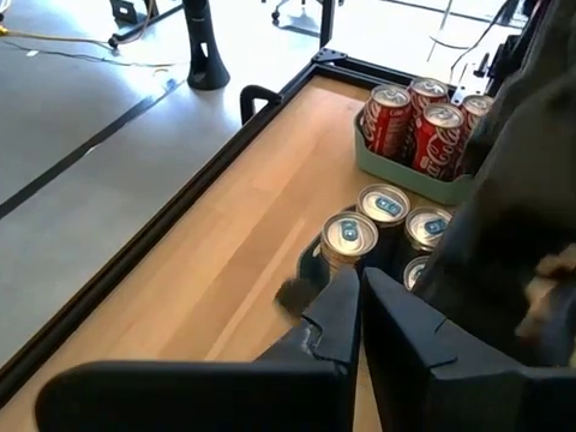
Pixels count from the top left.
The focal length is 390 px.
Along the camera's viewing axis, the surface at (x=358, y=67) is 0.8 metres out.
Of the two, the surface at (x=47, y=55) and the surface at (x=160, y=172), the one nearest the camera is the surface at (x=160, y=172).
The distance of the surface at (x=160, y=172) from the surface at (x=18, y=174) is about 0.6 metres.
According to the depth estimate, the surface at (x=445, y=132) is 0.5 metres from the camera.
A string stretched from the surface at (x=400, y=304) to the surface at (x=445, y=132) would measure 0.5 metres.
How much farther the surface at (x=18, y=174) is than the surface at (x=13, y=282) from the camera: 0.4 metres.
